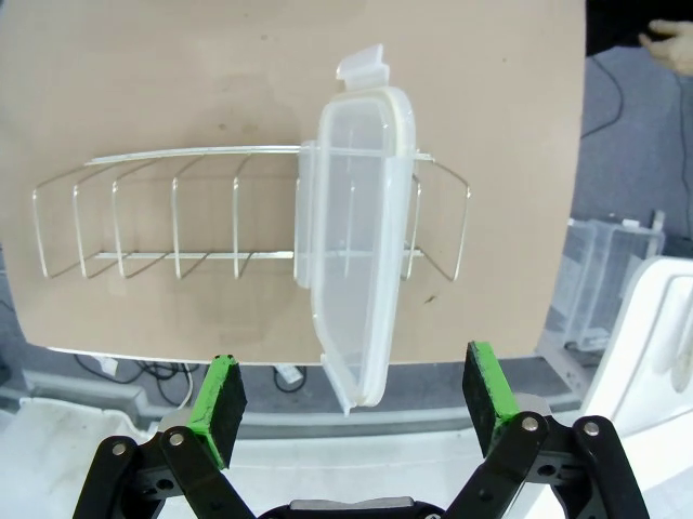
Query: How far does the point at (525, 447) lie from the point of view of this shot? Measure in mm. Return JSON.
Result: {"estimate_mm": 82}
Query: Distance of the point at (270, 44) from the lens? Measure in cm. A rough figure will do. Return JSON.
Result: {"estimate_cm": 28}
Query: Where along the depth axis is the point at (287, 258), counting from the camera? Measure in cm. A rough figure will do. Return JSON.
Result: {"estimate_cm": 34}
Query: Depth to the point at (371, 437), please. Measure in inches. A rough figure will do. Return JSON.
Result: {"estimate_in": 63}
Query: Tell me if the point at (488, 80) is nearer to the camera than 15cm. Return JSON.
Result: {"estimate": false}
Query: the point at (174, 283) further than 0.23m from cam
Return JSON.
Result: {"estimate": true}
